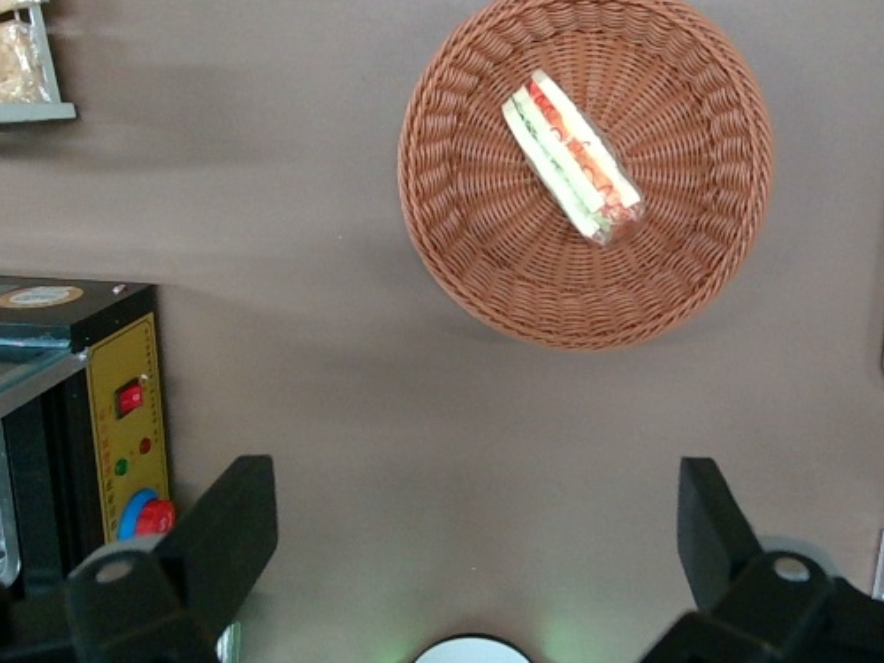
1. Comparing the sandwich with the basket @ (442, 204), which is smaller in real life?
a. the basket
b. the sandwich
b
2. So if the sandwich @ (573, 160) were to go to where the basket @ (442, 204) is, what's that move in the camera's left/right, up/down and forward/back?
a. 10.4 cm to the right, 2.6 cm up, 8.3 cm forward
b. 10.4 cm to the left, 2.6 cm up, 8.3 cm forward
c. 10.4 cm to the right, 2.6 cm down, 8.3 cm forward
d. 10.4 cm to the left, 2.6 cm down, 8.3 cm forward
d
